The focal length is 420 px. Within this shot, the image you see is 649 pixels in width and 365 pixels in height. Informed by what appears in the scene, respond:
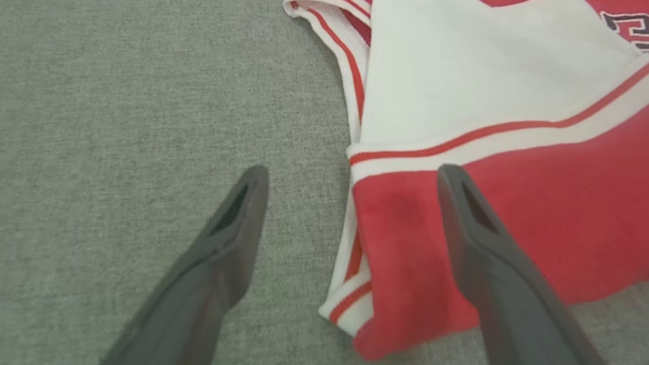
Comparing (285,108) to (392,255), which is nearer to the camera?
(392,255)

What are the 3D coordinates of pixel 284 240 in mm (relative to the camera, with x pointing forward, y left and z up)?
(136, 13, -19)

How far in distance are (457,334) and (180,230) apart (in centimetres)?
9.2

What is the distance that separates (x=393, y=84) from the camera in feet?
0.54

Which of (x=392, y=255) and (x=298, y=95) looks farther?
(x=298, y=95)

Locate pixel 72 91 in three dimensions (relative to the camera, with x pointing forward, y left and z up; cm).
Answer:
(16.3, 9.7, 3.5)

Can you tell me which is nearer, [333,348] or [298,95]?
[333,348]

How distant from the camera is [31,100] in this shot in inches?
6.27

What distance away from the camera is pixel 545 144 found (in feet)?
0.50

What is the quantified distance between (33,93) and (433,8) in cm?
16.9

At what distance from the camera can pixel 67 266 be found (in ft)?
0.42

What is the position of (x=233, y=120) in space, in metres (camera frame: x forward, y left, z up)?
(0.159, 0.035, 0.023)

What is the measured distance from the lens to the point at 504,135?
15.4cm

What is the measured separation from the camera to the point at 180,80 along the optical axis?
169 mm

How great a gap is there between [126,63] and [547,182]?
16.9cm

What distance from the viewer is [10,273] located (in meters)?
0.13

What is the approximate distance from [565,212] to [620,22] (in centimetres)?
15.6

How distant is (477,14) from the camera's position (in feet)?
0.62

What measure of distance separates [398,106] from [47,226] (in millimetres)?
126

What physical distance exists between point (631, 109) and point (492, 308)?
0.14 meters

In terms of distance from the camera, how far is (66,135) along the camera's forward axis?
0.498ft
